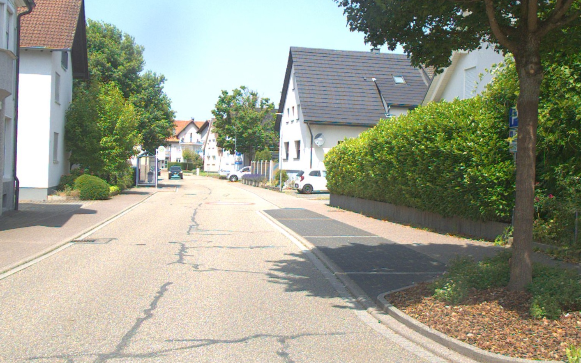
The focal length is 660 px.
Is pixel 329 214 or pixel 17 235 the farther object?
pixel 329 214

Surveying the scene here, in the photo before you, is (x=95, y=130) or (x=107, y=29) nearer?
(x=95, y=130)

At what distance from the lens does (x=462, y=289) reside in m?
7.26

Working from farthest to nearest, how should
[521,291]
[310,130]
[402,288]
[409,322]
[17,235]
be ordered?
[310,130] → [17,235] → [402,288] → [521,291] → [409,322]

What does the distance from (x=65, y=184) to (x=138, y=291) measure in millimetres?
25727

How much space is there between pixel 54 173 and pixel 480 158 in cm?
2235

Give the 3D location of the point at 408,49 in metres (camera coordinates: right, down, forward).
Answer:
(1.76, -1.88, 9.91)

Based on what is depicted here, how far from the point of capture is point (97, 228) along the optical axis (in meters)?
17.7

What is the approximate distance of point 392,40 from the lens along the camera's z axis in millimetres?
8647

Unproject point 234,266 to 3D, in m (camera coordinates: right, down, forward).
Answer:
(-0.91, 1.32, 10.87)

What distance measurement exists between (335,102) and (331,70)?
3.26 metres

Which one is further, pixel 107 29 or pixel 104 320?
pixel 107 29

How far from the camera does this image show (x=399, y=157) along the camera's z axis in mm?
19133

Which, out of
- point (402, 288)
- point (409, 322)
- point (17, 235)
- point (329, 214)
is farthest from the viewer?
point (329, 214)

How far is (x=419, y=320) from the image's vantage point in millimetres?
6630

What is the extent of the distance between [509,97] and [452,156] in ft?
6.39

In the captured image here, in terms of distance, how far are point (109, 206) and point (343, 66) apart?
2562 cm

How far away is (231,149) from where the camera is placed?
79052 mm

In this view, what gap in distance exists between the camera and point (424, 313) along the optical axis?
22.3 ft

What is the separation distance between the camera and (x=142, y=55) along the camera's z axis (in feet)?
170

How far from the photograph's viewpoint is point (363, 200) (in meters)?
24.9

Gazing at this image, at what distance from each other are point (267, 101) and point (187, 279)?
6898 cm

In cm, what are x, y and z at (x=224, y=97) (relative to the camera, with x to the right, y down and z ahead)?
(-793, -961, 7911)
